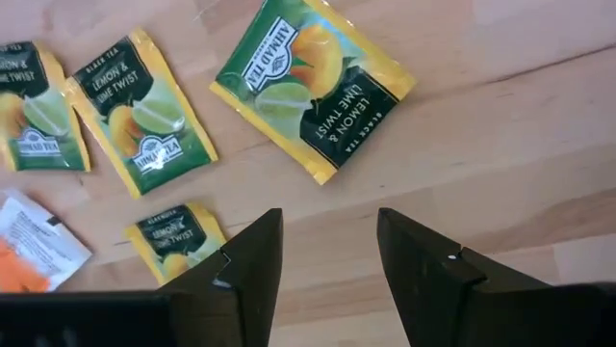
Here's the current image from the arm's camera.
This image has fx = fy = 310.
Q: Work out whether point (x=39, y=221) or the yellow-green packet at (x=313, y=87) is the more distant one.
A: Point (x=39, y=221)
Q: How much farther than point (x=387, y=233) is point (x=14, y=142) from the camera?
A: 9.9 cm
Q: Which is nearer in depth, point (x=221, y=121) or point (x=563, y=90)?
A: Point (x=563, y=90)
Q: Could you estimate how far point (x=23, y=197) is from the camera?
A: 21.2 cm
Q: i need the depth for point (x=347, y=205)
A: 16.4 cm
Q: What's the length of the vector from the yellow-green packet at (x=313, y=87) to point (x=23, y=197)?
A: 21.6 cm
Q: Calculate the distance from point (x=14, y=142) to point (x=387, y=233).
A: 23.4 cm
